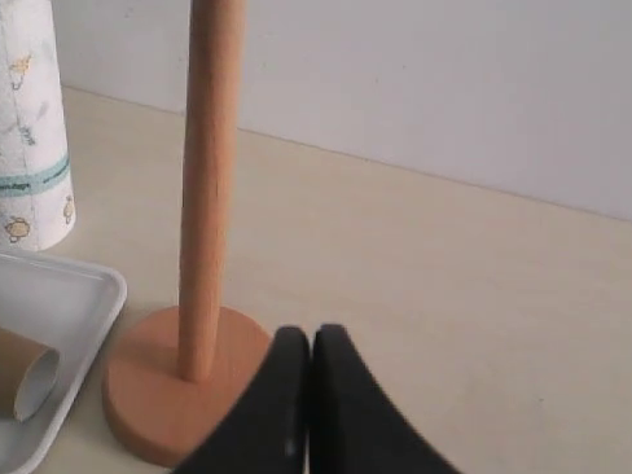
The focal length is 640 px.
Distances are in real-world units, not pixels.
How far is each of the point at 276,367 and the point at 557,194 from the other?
679 mm

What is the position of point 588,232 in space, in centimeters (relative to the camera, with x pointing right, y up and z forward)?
(29.6, 0.5, 69.7)

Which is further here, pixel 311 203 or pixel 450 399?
pixel 311 203

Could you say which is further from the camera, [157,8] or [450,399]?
[157,8]

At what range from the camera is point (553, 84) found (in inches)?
25.03

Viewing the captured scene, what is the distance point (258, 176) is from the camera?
0.694 meters

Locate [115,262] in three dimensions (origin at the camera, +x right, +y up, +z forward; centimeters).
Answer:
(-17.6, -2.2, 56.5)

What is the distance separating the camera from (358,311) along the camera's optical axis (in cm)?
56.0

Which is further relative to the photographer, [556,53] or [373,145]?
[373,145]

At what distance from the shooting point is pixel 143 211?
62.2cm

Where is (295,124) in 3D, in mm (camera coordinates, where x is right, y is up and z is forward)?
(-23, 130, 736)

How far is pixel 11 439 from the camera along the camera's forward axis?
428mm

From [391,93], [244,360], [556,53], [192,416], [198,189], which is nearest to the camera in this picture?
[198,189]

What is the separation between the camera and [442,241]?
0.651m

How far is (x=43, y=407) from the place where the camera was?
44.8cm

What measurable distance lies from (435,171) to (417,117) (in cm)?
7.3

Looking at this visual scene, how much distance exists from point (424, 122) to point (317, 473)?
62.6 cm

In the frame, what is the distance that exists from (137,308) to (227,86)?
0.917 feet

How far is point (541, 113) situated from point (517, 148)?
0.157 feet

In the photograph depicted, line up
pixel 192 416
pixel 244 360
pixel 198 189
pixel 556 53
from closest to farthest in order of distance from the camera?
pixel 198 189
pixel 192 416
pixel 244 360
pixel 556 53

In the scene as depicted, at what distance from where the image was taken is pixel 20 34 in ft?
1.468

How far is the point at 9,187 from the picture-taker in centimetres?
51.6

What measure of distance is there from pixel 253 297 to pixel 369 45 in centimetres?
29.0
